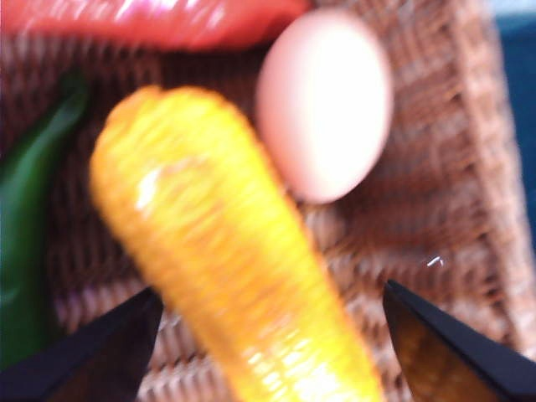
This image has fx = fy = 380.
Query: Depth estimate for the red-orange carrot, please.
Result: Approx. 11.6 centimeters.
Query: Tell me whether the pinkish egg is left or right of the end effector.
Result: Right.
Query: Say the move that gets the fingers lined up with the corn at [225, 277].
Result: 1.4 centimeters to the left, 1.6 centimeters up.
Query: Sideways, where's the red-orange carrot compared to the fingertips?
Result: 3.6 centimeters to the left.
